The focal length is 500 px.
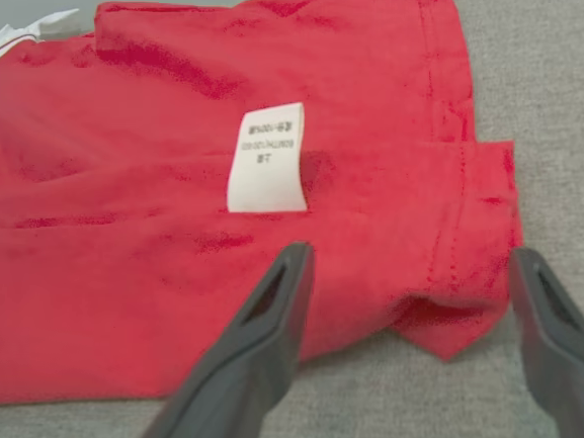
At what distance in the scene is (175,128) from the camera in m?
0.231

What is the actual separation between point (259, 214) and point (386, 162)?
43 mm

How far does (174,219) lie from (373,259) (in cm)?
7.3

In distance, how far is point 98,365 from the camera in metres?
0.166

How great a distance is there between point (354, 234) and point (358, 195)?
1.7cm

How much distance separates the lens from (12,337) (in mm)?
185

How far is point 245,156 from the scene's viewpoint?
6.11 inches

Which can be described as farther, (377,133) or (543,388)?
(377,133)

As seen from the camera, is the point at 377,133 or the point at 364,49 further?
the point at 364,49

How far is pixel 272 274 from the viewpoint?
9.8 cm

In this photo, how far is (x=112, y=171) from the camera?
0.654 feet

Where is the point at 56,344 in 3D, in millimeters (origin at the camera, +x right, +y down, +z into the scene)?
(-72, 40, 176)

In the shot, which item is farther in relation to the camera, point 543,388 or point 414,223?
point 414,223

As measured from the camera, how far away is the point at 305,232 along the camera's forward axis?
0.151m

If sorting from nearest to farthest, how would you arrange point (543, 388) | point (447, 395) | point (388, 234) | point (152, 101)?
point (543, 388), point (447, 395), point (388, 234), point (152, 101)

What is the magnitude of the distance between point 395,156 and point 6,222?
5.89 inches

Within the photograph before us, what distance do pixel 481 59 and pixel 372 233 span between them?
0.336 feet

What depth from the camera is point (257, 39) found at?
25.6 cm

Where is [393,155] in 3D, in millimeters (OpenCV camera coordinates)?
(32, -21, 158)

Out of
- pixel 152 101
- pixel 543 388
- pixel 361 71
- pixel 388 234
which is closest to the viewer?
pixel 543 388

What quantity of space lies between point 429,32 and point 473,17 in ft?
0.082

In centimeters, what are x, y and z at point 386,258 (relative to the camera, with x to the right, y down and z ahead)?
(2.5, 1.0, 13.1)

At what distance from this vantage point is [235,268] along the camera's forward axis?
6.21 inches
